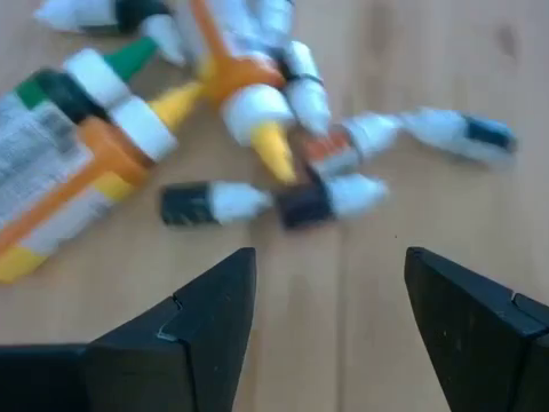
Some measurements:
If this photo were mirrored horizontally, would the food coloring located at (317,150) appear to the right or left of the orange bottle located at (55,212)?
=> Left
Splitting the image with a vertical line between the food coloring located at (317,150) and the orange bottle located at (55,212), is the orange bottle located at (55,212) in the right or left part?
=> Left
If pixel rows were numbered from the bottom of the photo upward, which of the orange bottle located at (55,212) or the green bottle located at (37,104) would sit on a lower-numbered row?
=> The orange bottle
